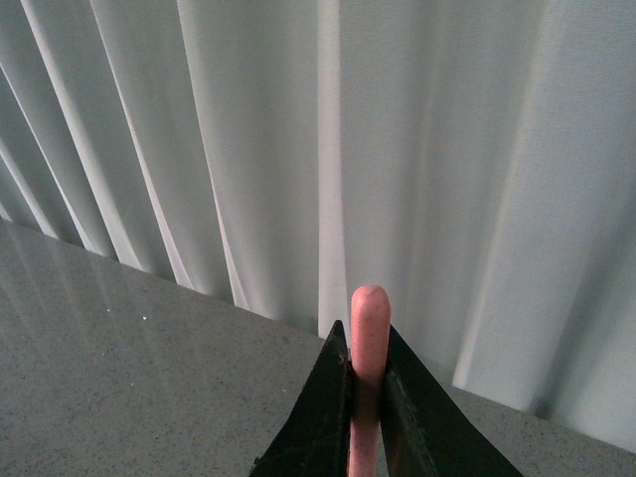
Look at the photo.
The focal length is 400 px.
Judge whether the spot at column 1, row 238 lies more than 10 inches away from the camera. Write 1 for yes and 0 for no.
1
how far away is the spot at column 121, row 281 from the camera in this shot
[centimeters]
about 71.4 centimeters
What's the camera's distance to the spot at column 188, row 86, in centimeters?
about 48.1 centimeters
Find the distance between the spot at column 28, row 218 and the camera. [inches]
about 35.4 inches
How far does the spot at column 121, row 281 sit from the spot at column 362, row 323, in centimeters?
about 73.4 centimeters
